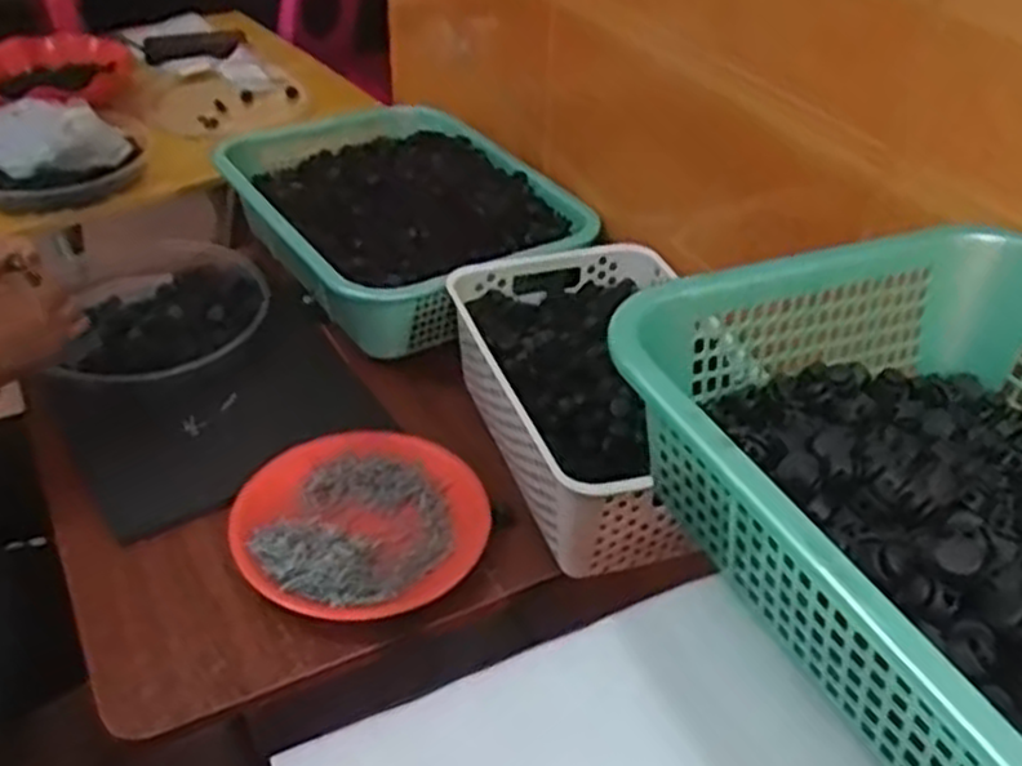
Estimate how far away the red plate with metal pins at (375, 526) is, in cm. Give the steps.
Endpoints: (226, 528), (491, 528)
True span ≈ 20.6 cm
Span in the image = 491 - 226 = 265 px
Focal length ≈ 990 px
Distance = focal length * true span / span in the image = 990 * 20.6 / 265 = 77.0 cm
